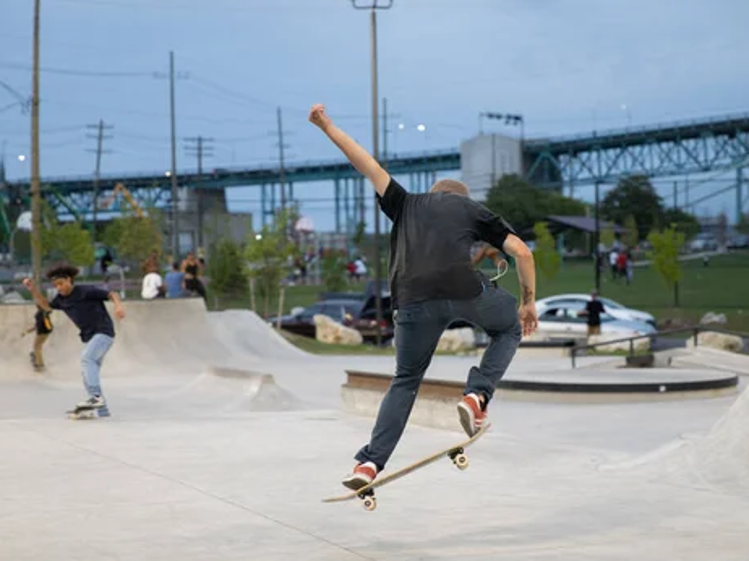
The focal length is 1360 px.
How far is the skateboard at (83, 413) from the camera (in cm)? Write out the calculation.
Edge pixels: (67, 413), (98, 414)
True span ~ 34.9 cm
Apparent span = sqrt((98 - 67)**2 + (414 - 413)**2) = 31 px
Depth = focal length * true span / apparent span = 1360 * 34.9 / 31 = 1531.1 cm
